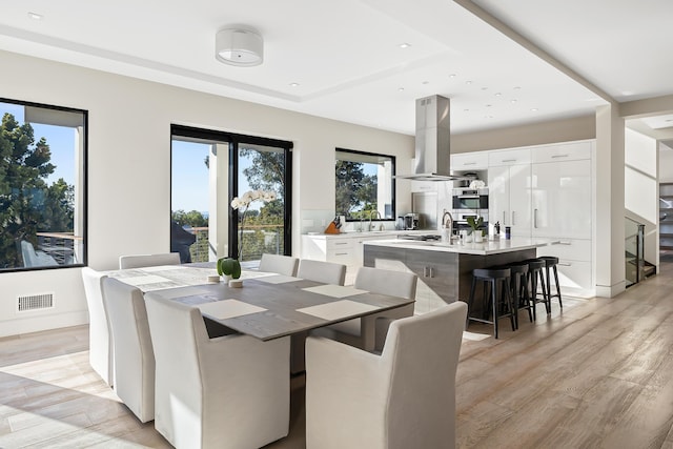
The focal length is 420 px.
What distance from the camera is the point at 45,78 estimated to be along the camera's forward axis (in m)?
4.06

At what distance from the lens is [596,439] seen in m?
2.21

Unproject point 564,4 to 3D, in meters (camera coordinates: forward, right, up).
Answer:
(3.11, 1.67, 1.61)

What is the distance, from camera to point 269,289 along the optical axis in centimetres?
269

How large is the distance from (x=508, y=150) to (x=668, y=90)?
6.74ft

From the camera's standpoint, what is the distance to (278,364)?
6.86 ft

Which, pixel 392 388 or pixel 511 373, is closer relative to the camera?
pixel 392 388

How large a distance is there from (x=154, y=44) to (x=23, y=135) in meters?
1.56

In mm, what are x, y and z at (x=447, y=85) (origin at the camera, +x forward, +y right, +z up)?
(4844, 1268, 1587)

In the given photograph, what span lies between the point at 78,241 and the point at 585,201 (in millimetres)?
6351

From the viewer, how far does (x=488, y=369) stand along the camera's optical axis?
3.21 meters

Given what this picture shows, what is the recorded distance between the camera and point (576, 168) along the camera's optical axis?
6.02 meters

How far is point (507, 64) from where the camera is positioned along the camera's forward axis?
13.5 feet

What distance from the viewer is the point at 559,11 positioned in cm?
320

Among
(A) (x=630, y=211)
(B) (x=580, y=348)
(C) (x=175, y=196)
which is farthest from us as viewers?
(A) (x=630, y=211)

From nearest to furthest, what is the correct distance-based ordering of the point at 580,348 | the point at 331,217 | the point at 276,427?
the point at 276,427 → the point at 580,348 → the point at 331,217

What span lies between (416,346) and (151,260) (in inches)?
116

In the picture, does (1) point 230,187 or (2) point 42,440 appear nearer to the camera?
(2) point 42,440

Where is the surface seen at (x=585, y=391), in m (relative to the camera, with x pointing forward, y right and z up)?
(2.80, 1.65, -1.11)

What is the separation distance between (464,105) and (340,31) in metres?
2.76

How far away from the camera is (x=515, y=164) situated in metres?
6.61

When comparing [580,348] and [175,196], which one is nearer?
[580,348]

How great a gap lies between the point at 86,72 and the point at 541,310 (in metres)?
5.71
